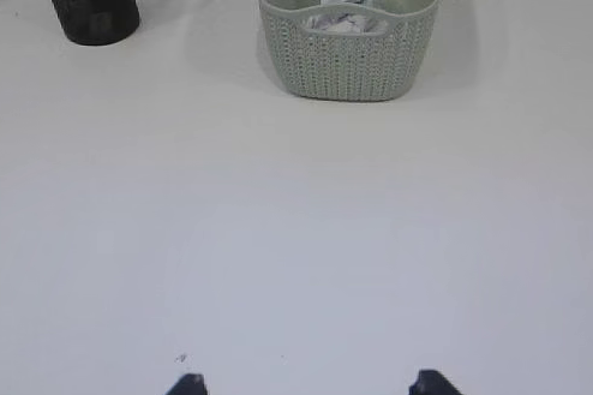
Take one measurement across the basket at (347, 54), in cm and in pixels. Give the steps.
Physical size ≈ 13.4 cm
Edges: (269, 51), (426, 51)
Apparent size = 426 − 269 = 157 px
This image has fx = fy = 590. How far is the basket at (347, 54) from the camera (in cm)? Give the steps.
Depth = focal length × physical size ÷ apparent size = 590 × 13.4 ÷ 157 = 50.4 cm
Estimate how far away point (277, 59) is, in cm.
51.6
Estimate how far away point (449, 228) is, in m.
0.45
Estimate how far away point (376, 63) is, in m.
0.49
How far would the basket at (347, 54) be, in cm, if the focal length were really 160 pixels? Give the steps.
Depth = focal length × physical size ÷ apparent size = 160 × 13.4 ÷ 157 = 13.7 cm
